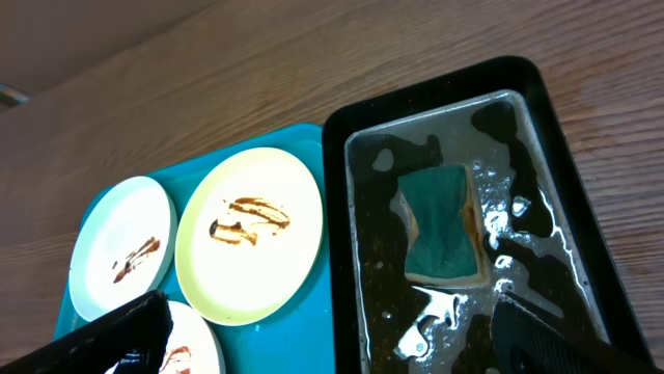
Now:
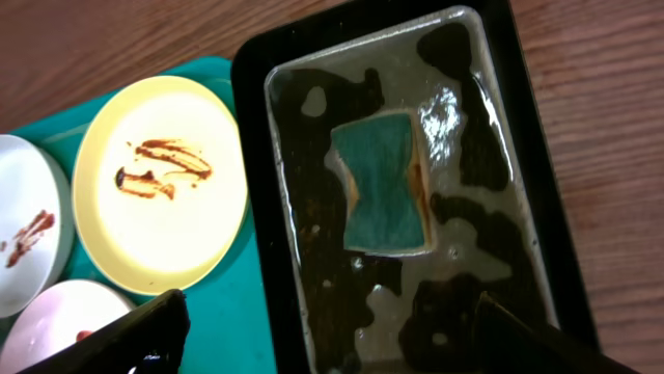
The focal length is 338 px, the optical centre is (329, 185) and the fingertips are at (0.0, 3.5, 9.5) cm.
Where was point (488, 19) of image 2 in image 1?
[529, 98]
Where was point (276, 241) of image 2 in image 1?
[344, 267]
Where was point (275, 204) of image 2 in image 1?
[346, 238]
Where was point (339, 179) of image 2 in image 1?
[402, 220]
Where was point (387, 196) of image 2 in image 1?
[444, 230]
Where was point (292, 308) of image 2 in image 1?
[352, 331]
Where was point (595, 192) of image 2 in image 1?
[642, 240]
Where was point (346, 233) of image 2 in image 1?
[406, 264]
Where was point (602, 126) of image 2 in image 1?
[642, 182]
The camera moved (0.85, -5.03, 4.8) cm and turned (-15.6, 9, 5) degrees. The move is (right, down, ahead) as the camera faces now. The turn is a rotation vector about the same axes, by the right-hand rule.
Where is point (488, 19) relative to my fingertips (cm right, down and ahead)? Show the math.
Same point in image 1: (529, 98)
Lens distortion: small
Without the rotation = (529, 98) rotated by (15.6, -9, -5) degrees = (469, -15)
Disparity in y = -15 - 19 = -34 px
Pixels from centre = -15 - 185 = -200 px
Depth = (focal length · move down - pixels from centre · move ahead) / disparity = (338 · (-5.03) - (-200) · 4.8) / (-34) = (-1700.14 - (-960)) / (-34) = -740.14 / (-34) = 21.8 cm
Right of the camera ≈ 10.4 cm
Down from the camera ≈ -10.9 cm
From the fingertips = (right, down, depth) - fingertips = (10.4, -10.9, 21.8) - (0.0, 3.5, 9.5) = (10.4, -14.4, 12.3) cm
Between the fingers? no
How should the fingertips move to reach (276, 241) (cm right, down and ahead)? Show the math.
Same point in image 1: (344, 267)
Lens distortion: small
Without the rotation = (344, 267) rotated by (15.6, -9, -5) degrees = (294, 174)
Disparity in y = 174 - 241 = -67 px
Pixels from centre = 174 - 185 = -11 px
Depth = (focal length · move down - pixels from centre · move ahead) / disparity = (338 · (-5.03) - (-11) · 4.8) / (-67) = (-1700.14 - (-52.8)) / (-67) = -1647.34 / (-67) = 24.6 cm
Right of the camera = (x - centre x) · depth / focal length = (276 - 329) · 24.6 / 338 = -3.9 cm
Down from the camera = (y - centre y) · depth / focal length = (241 - 185) · 24.6 / 338 = 4.1 cm
From the fingertips = (right, down, depth) - fingertips = (-3.9, 4.1, 24.6) - (0.0, 3.5, 9.5) = (-3.9, 0.6, 15.1) cm
Between the fingers? no
